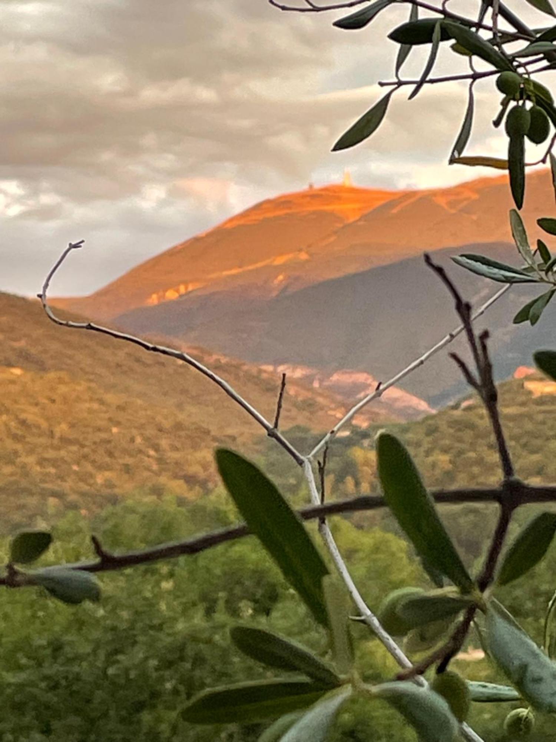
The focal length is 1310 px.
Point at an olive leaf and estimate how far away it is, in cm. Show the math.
Location: (276, 528)
Edge pixels: (223, 448), (327, 624)
Span in the image = √((327 - 223)² + (624 - 448)²) = 204 px
Real span ≈ 6.2 cm
Distance = focal length · real span / span in the image = 1310 · 6.2 / 204 = 39.8 cm
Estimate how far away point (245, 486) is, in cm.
39.4
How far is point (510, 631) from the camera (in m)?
0.40
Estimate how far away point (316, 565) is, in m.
0.40
